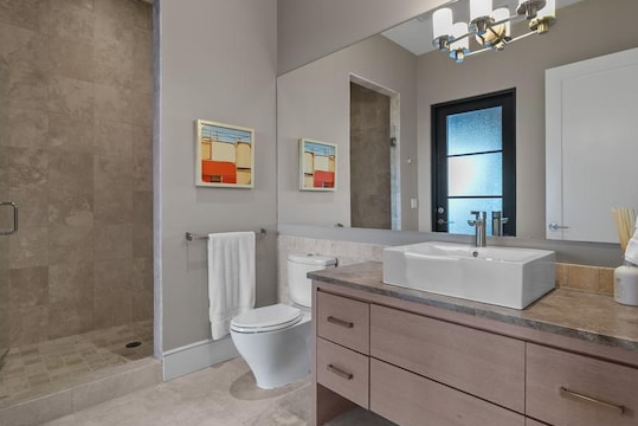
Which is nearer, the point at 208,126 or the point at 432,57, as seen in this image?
the point at 432,57

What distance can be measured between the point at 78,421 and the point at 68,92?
94.8 inches

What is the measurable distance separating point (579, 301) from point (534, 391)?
405 millimetres

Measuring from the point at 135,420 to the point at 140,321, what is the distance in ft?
5.22

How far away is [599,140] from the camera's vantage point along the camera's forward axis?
139 centimetres

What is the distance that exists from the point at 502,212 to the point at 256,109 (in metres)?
1.85

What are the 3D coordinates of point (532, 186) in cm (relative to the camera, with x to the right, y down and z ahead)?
(96, -12, 159)

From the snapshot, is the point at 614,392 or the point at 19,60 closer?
the point at 614,392

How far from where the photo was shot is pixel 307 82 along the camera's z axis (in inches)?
104

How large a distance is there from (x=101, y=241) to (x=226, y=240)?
4.50ft

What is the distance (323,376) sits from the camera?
67.6 inches

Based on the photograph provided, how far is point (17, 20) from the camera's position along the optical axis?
264 cm

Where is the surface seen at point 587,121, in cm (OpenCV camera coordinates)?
(108, -37, 141)

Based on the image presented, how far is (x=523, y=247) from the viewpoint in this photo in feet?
5.27

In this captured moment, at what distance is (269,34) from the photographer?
9.18 ft

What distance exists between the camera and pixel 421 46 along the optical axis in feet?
6.41

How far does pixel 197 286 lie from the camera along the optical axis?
7.85ft

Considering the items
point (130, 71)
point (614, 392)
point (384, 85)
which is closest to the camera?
point (614, 392)

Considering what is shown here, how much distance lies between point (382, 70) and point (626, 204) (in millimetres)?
1407

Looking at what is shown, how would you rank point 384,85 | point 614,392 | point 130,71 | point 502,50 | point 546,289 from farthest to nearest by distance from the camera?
point 130,71 > point 384,85 > point 502,50 > point 546,289 > point 614,392

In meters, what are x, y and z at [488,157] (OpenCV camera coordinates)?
(0.83, -0.27, 1.73)

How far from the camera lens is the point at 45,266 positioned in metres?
2.83
